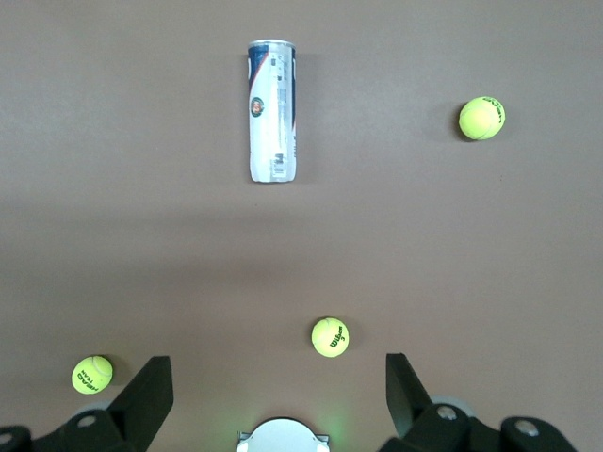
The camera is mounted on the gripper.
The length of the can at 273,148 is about 20.9 centimeters.
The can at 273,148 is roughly 7.0 centimeters across.
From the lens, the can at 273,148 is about 56.3 centimeters away.
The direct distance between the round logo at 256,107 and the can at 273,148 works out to 6.7 centimeters.
